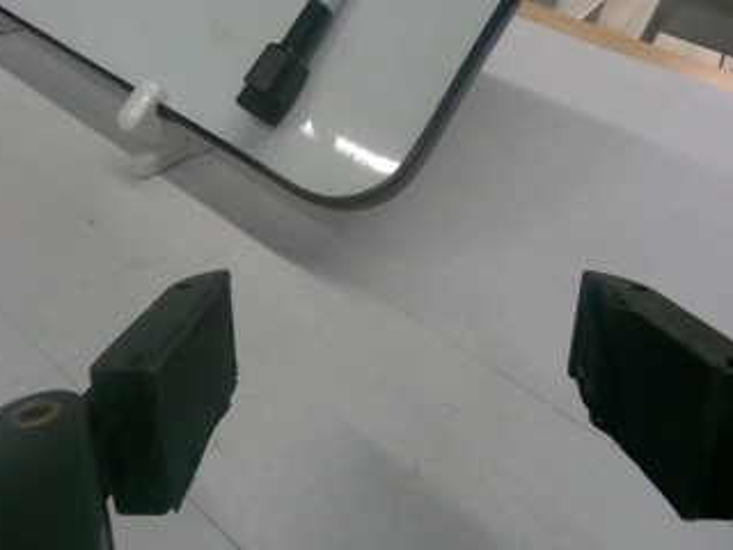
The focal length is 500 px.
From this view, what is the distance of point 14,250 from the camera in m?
0.184

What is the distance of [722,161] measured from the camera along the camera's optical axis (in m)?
0.279

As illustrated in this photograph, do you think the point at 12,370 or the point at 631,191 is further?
the point at 631,191

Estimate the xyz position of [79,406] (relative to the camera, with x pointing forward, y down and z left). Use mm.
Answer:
(63, 17, 37)

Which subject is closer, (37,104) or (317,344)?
(317,344)

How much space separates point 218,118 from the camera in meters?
0.192

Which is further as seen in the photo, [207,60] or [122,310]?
[207,60]

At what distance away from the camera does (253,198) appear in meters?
0.216

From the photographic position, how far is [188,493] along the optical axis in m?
0.135

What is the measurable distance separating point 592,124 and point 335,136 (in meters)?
0.186

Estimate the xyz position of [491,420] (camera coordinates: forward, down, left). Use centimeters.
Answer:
(16.0, 4.6, -4.0)

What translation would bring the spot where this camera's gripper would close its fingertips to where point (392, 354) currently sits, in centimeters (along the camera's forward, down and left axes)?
(6.0, 2.1, -0.2)

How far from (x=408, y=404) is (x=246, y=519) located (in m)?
0.059

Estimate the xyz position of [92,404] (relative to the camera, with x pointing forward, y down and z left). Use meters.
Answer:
(0.066, 0.017, 0.037)

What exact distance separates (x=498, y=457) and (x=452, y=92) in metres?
0.117

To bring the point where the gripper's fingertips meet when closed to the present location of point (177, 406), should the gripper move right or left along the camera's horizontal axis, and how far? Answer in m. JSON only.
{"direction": "left", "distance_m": 0.035}

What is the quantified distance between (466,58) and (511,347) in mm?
101

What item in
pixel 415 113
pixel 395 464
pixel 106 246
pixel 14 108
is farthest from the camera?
pixel 14 108

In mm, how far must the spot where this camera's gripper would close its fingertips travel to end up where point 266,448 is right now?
67

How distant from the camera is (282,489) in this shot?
139 mm

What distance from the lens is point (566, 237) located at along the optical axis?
0.732ft

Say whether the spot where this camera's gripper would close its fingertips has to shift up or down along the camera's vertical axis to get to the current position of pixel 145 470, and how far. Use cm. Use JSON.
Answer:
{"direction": "down", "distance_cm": 2.1}

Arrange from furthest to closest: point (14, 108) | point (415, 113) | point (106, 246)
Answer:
point (14, 108)
point (106, 246)
point (415, 113)

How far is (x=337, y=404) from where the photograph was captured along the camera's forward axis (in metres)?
0.157

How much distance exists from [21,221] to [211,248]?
0.077 metres

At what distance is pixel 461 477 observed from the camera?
14.6 cm

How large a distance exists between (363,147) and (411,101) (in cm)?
2.2
